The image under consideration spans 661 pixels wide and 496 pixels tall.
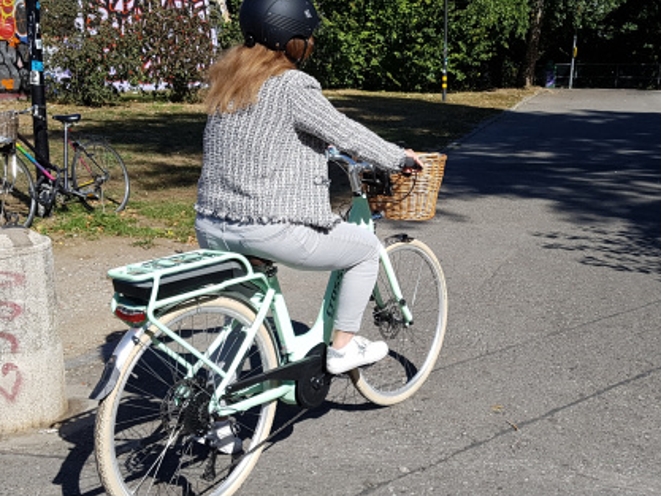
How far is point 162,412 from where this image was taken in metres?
3.29

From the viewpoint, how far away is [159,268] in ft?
10.1

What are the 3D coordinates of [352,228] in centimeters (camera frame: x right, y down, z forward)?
(9, -8, 370)

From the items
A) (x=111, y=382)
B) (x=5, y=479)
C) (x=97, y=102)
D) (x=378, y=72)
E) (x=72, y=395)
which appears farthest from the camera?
(x=378, y=72)

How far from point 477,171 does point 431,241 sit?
4.84 metres

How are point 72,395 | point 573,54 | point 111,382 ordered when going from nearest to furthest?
point 111,382 < point 72,395 < point 573,54

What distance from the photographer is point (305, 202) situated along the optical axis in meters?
3.44

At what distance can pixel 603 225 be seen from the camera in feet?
29.5

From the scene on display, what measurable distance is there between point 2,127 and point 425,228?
394 cm

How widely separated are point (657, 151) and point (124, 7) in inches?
599

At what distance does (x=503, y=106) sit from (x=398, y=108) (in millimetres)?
4675

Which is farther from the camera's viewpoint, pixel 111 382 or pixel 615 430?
pixel 615 430

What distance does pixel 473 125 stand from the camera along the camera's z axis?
20614 mm

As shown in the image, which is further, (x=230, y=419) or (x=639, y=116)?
(x=639, y=116)

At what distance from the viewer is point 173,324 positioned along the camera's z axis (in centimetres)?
315

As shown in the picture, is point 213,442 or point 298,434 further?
point 298,434

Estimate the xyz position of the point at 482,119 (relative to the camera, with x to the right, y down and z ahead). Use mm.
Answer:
(3863, -3264, 22636)

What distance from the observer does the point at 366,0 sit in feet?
113

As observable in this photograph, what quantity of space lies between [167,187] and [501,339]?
6364mm

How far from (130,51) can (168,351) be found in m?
19.2

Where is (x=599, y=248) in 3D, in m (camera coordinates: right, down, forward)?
(2.45, 0.00, 8.01)

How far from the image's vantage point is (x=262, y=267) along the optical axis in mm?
3512

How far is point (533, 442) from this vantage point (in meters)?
4.00
